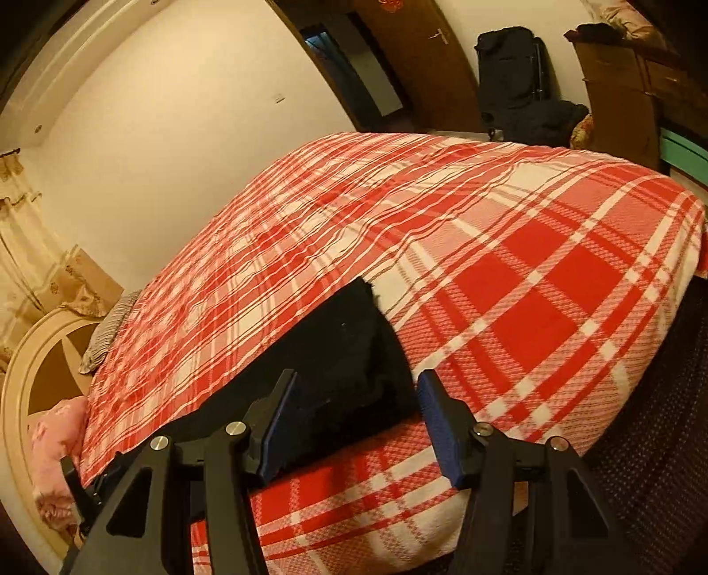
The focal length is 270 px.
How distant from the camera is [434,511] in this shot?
0.084 m

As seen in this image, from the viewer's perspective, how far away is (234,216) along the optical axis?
978mm

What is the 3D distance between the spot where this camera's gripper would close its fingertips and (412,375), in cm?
2.6

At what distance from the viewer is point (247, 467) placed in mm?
63

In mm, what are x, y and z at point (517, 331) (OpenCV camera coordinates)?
(73, 12, 108)

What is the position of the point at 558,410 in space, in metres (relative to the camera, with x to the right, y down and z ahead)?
(0.078, 0.041, 0.078)

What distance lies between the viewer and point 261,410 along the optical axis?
0.088 meters

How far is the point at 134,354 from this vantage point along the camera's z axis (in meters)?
0.645

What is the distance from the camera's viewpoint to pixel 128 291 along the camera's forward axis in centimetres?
165.0

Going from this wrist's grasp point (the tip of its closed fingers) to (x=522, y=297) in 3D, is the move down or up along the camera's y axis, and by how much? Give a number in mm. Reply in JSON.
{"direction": "up", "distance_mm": 40}

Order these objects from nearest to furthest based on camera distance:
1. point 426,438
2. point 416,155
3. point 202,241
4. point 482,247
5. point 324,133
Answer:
point 426,438
point 482,247
point 416,155
point 202,241
point 324,133

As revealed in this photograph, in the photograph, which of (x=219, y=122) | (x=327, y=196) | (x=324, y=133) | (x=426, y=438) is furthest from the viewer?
(x=324, y=133)

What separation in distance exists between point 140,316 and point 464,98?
2689 millimetres

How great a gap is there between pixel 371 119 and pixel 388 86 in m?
0.790

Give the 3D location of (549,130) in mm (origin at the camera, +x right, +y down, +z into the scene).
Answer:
(1055, -953, 974)

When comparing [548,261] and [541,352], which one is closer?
[541,352]

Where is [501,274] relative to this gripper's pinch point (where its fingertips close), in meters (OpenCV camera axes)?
(0.078, -0.053, 0.005)

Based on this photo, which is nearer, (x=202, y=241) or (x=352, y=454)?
(x=352, y=454)

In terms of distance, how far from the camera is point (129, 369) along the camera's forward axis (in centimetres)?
58.9

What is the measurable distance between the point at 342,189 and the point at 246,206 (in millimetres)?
631

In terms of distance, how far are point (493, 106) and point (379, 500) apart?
6.861 ft

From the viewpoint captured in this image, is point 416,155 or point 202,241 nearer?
point 416,155

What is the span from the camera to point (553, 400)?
0.081 meters

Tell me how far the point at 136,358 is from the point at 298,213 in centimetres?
65.2

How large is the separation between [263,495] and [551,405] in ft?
0.538

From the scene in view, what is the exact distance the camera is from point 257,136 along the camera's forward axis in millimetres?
1864

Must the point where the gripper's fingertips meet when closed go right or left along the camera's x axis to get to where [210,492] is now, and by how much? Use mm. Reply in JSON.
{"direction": "left", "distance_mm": 38}
